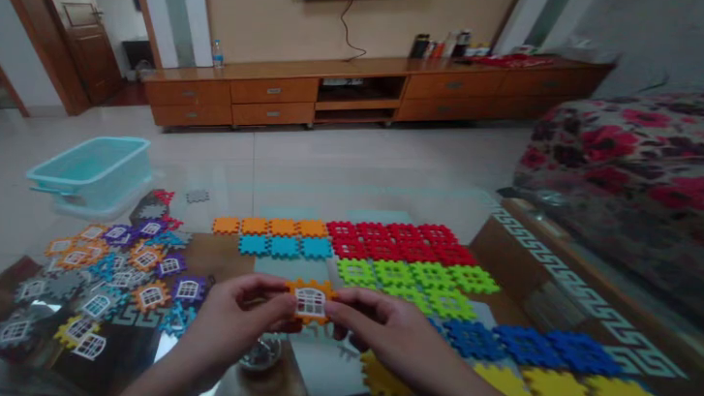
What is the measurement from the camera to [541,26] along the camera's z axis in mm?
2065

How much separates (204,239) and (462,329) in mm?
647

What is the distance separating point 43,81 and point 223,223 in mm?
2518

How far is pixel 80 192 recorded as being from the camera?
452 mm

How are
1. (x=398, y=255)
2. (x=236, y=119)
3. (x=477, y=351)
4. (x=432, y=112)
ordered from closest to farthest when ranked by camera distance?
(x=477, y=351)
(x=398, y=255)
(x=236, y=119)
(x=432, y=112)

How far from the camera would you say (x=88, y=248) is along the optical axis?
0.454m

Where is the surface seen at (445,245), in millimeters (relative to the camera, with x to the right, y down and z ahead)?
(148, 105, 645)

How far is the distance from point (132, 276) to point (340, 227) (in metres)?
0.396

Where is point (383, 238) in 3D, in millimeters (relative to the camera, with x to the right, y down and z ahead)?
(49, 95, 632)

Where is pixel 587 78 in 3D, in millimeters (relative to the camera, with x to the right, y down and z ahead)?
(1138, -830, 1969)

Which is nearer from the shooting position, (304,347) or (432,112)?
(304,347)

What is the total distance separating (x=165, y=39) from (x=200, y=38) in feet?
0.852

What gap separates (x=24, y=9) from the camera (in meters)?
1.087

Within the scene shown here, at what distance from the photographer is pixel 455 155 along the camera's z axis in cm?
225.8

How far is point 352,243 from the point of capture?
60.3 cm

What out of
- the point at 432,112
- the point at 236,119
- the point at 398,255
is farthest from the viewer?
the point at 432,112

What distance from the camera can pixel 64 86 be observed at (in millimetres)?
1613

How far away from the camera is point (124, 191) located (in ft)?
1.797

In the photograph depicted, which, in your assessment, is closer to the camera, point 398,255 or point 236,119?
point 398,255

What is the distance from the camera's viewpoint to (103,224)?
51.2 cm

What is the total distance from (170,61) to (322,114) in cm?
112.5

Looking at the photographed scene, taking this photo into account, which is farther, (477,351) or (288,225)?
(288,225)

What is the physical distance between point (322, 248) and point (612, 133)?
0.973 meters
